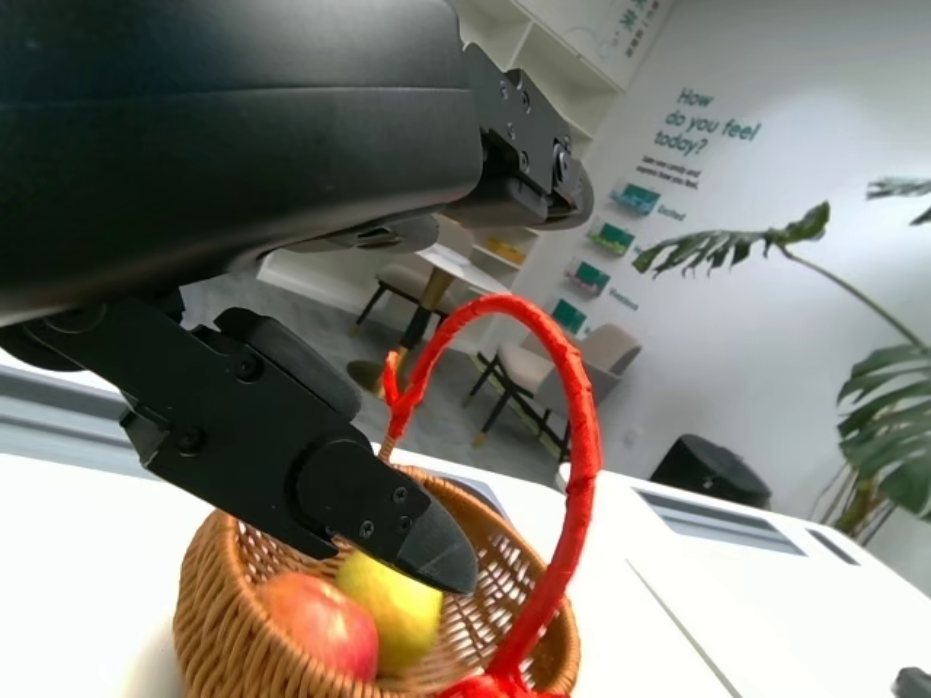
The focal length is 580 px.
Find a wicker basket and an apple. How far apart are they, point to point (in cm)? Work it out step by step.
Wicker basket: pixel (230, 647), depth ≈ 19.9 cm
Apple: pixel (322, 618), depth ≈ 22.4 cm
Offset across the image ≈ 2.5 cm
Depth offset = 22.4 − 19.9 = 2.5 cm
Total distance = √(offset across the image² + depth offset²) = √(2.5² + 2.5²) = 3.5 cm
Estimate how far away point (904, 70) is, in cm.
245.2
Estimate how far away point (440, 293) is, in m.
2.95
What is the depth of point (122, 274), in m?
0.06
